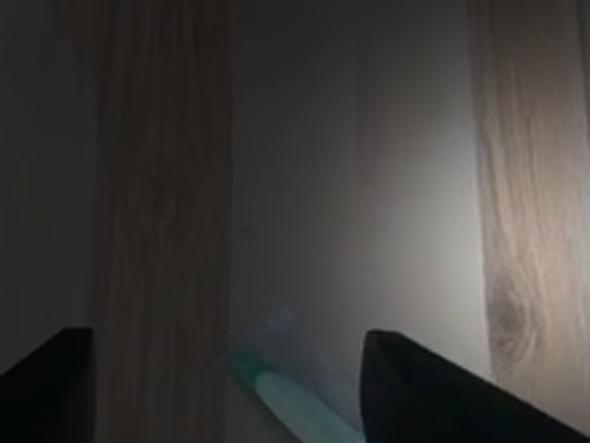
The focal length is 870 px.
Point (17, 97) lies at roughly 11.3 inches from the camera.
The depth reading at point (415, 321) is 11.7 inches.
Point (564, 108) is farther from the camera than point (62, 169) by 2.1 inches.
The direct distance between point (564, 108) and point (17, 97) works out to 7.8 inches.
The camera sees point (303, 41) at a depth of 12.6 inches.
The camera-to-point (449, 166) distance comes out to 12.5 inches.
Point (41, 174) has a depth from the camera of 11.1 inches.
